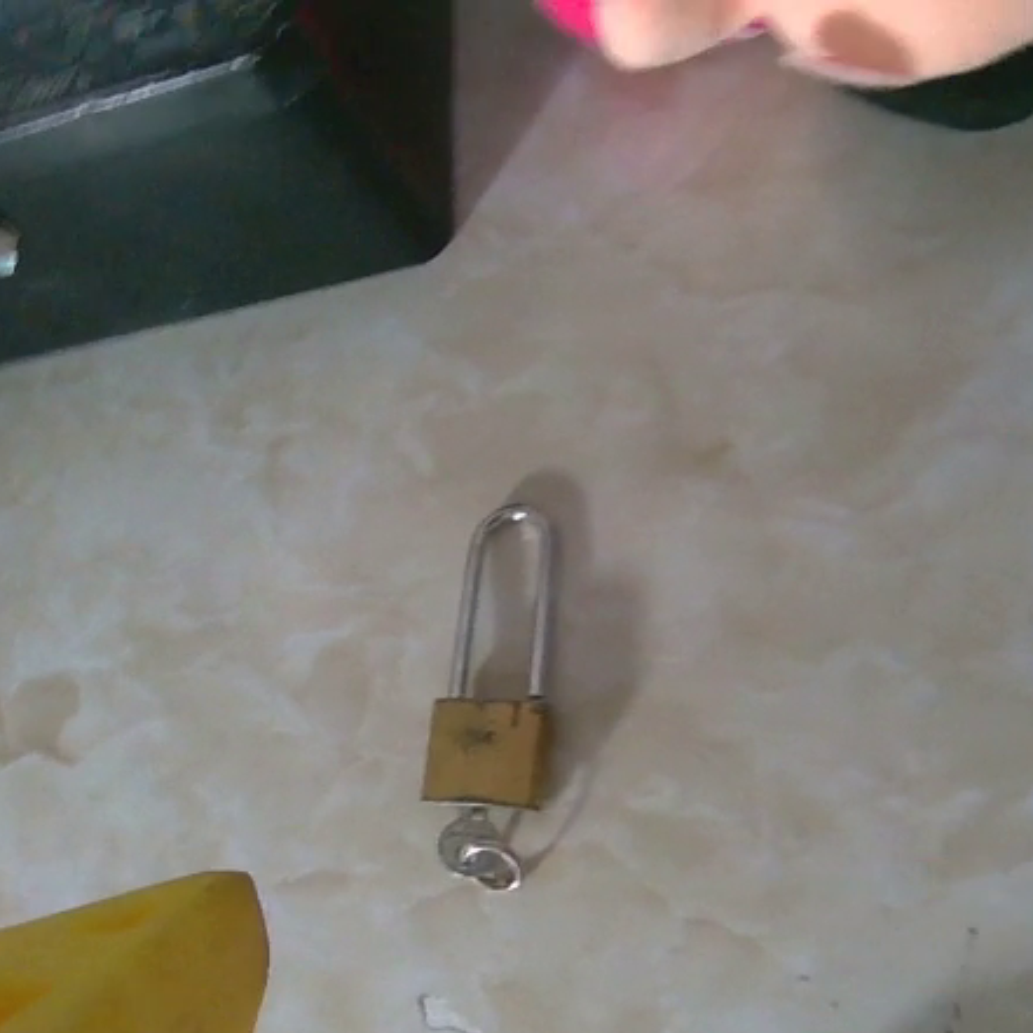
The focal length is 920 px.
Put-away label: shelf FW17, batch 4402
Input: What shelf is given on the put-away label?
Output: FW17
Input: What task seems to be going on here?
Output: The gripper seems to be getting ready to handle an object lying on the surface.
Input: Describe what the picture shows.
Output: A brass-coloured padlock with a long silver shackle lies on a beige marbled surface, with a dark object at the top left, a yellow shape at the bottom left and part of a hand at the top right.
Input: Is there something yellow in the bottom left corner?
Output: Yes, there is.
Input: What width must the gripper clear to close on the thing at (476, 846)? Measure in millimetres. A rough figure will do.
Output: 15
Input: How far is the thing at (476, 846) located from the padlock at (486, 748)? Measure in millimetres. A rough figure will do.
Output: 25
